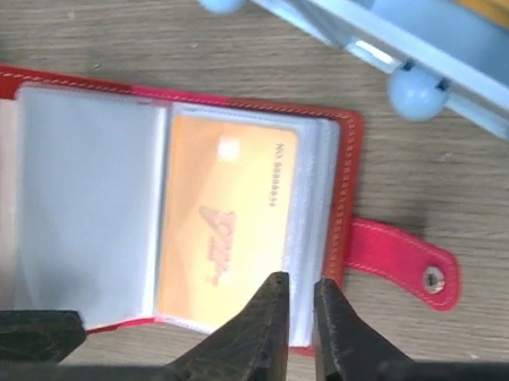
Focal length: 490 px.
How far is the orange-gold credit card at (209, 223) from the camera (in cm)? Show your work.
Actual size ≈ 5.3 cm
Opposite edges: (163, 217), (286, 233)
Size in the image = √((286 - 163)² + (233 - 217)²) = 124 px
Depth = focal length × actual size / size in the image = 490 × 5.3 / 124 = 20.9 cm
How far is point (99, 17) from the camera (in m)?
0.21
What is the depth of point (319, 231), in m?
0.20
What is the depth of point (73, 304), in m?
0.19
